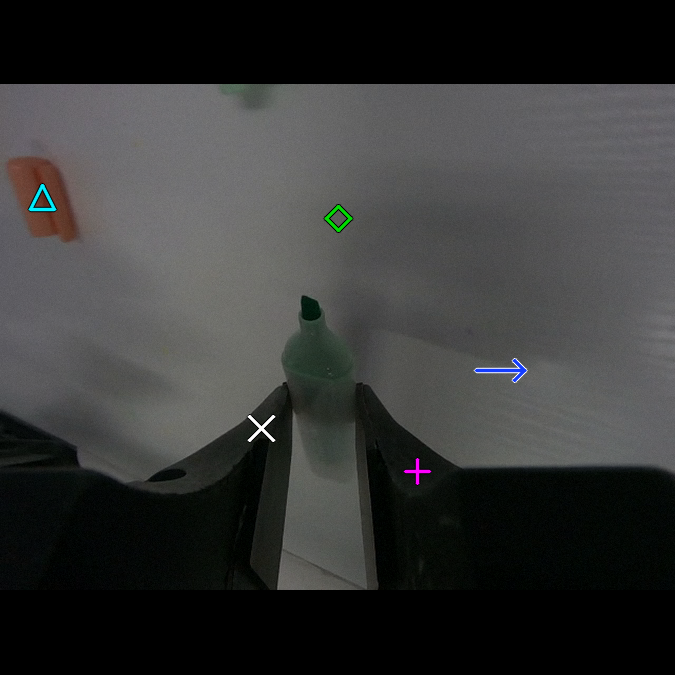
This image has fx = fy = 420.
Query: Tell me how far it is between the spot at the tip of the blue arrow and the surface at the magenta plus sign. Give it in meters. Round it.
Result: 0.10 metres.
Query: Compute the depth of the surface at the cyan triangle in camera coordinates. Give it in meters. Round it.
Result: 0.22 metres.
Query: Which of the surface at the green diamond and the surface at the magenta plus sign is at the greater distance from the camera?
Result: The surface at the green diamond.
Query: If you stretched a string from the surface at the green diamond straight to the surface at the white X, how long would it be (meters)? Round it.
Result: 0.09 metres.
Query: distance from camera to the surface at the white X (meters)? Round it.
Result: 0.10 metres.
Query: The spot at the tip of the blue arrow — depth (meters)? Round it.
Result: 0.15 metres.
